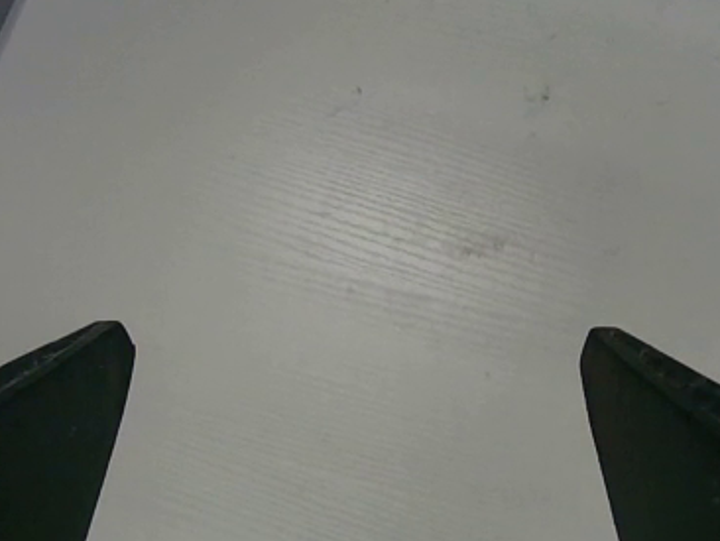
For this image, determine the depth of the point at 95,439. Somewhere near 13.4 centimetres.
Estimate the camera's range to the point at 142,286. It's about 38.1 centimetres away.
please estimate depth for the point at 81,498 Approximately 12.9 centimetres.
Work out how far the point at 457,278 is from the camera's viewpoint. I'd say 37.0 centimetres.
